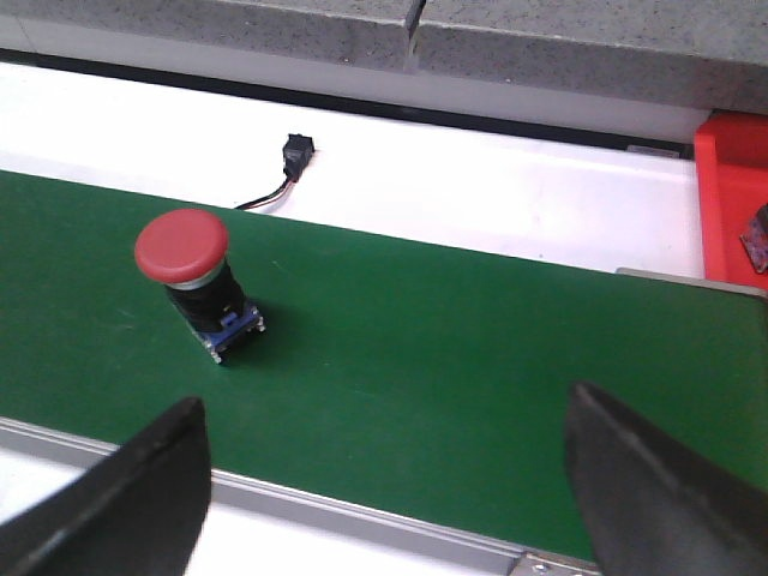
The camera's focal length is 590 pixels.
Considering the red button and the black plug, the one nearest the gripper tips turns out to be the red button.
